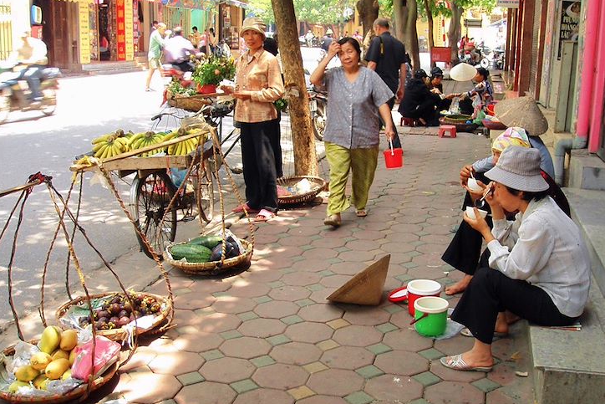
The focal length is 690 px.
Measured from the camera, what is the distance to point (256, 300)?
4660mm

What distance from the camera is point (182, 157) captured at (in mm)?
5203

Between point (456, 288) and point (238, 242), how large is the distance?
173 centimetres

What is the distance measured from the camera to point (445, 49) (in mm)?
23740

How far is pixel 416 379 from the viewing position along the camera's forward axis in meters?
3.55

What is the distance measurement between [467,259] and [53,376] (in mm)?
2612

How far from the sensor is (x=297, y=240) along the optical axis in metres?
5.99

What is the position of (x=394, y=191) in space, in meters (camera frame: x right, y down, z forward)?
(1.04, -0.11, 7.77)

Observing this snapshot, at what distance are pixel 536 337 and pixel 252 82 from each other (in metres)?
3.90

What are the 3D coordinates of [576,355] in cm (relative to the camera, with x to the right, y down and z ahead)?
(126, 70, 313)

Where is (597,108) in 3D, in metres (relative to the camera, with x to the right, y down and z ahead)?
(2.58, -0.82, 5.96)

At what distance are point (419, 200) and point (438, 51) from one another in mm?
17278

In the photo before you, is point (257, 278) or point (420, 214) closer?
point (257, 278)

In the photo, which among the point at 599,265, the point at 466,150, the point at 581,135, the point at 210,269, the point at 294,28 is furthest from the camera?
the point at 466,150

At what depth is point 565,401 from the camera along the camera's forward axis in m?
3.04

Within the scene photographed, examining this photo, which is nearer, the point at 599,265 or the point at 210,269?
the point at 599,265

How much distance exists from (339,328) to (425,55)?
5549 centimetres

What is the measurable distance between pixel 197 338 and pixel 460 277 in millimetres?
2004

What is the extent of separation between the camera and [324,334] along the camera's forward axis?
4102mm

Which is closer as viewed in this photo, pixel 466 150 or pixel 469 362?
pixel 469 362

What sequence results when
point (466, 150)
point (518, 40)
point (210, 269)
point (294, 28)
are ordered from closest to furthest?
point (210, 269)
point (294, 28)
point (466, 150)
point (518, 40)

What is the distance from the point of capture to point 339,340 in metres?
4.03

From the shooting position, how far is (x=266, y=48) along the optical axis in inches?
310
